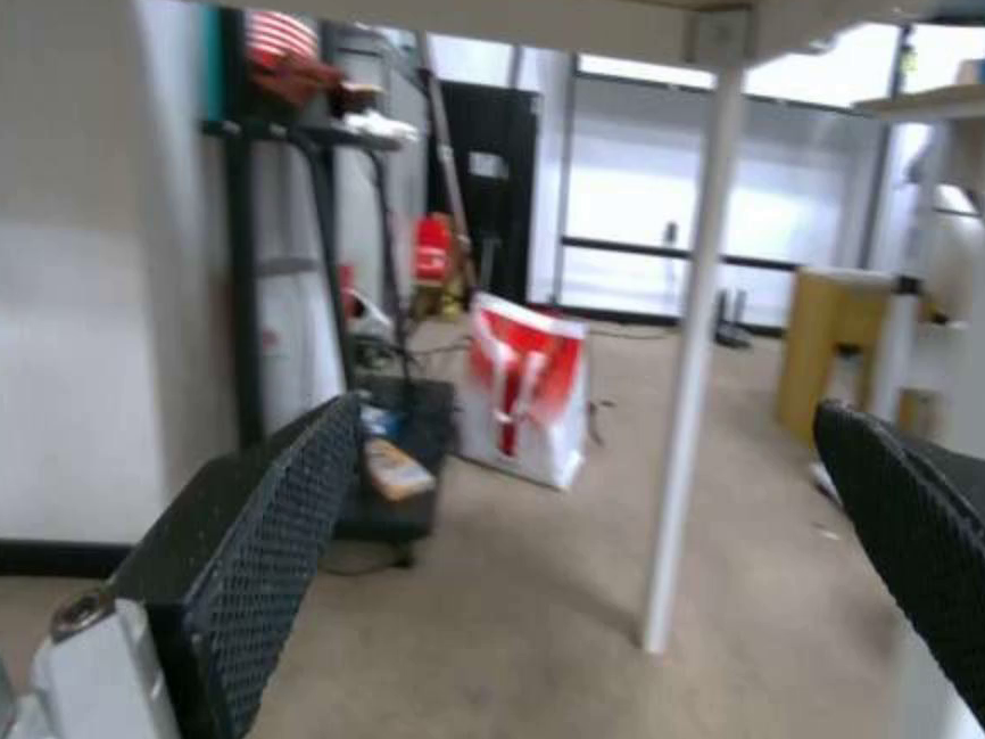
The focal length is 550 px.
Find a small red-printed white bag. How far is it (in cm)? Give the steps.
Location: (522, 388)
Endpoints: (461, 382), (586, 400)
Apparent size = √((586 - 461)² + (400 - 382)²) = 126 px
Physical size ≈ 31.3 cm
Distance = focal length · physical size / apparent size = 550 · 31.3 / 126 = 136.6 cm
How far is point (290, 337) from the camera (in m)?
1.070
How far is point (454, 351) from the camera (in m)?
2.170
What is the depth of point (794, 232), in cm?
298.9
